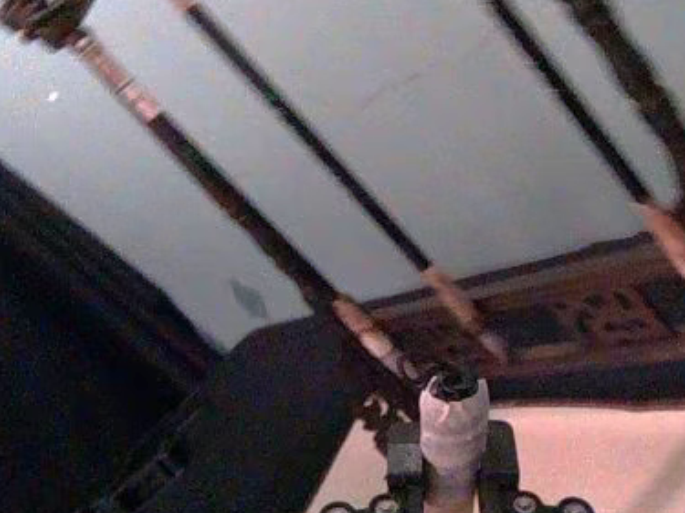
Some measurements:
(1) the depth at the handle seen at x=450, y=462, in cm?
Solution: 15
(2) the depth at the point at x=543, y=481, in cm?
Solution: 38
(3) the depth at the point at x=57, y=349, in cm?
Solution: 102
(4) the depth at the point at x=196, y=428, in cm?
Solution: 44
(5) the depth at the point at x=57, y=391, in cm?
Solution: 101
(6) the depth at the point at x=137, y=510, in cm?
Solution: 42
